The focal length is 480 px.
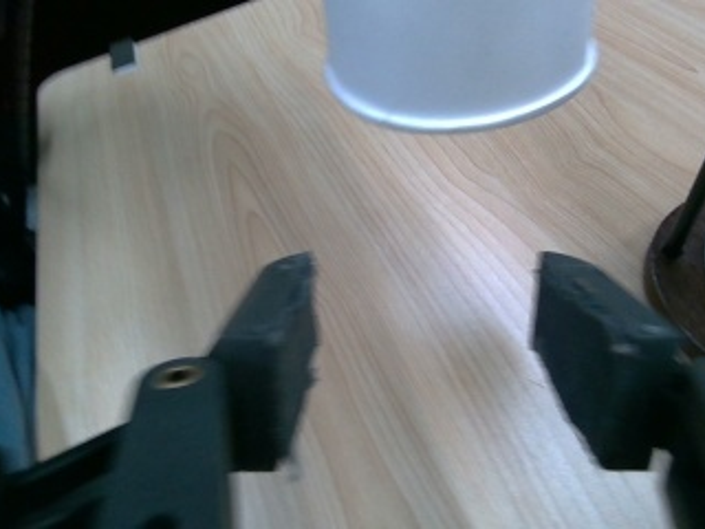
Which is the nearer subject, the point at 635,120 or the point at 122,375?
the point at 122,375

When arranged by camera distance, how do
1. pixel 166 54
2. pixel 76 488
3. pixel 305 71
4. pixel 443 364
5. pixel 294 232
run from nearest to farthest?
1. pixel 76 488
2. pixel 443 364
3. pixel 294 232
4. pixel 305 71
5. pixel 166 54

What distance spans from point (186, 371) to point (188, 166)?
0.272 metres

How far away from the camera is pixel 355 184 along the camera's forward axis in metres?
0.279

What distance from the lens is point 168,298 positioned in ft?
0.841

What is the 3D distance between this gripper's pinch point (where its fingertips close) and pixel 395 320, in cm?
11.2

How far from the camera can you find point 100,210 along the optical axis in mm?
309

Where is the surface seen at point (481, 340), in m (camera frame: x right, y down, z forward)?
(0.057, 0.033, 0.207)

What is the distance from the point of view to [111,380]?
0.767 feet

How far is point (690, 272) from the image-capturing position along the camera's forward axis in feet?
0.633

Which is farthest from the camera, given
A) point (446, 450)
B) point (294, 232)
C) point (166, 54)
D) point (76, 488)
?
point (166, 54)

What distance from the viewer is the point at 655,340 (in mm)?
66

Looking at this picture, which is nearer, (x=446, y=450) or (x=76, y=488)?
(x=76, y=488)

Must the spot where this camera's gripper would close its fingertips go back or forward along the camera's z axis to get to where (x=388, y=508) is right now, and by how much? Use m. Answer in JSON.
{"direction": "forward", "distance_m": 0.065}

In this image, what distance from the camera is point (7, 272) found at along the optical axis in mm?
302

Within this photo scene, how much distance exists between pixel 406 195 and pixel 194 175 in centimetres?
13.9

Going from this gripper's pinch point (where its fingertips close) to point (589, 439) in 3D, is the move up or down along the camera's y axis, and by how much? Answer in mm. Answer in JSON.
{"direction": "down", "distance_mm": 23}

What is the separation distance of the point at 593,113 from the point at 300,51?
22.3cm

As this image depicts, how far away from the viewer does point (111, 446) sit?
68mm

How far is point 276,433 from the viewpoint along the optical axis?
0.076 m

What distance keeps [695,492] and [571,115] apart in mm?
264

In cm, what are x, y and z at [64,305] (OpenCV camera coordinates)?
(-15.4, 2.2, 26.8)

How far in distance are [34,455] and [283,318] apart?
0.668 feet

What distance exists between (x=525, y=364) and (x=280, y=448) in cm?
14.7

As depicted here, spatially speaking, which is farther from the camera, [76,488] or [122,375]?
[122,375]

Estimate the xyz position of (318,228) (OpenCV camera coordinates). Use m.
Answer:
(-0.018, -0.020, 0.265)

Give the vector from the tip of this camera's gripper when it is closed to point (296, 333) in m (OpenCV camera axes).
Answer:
(-0.026, 0.005, -0.029)
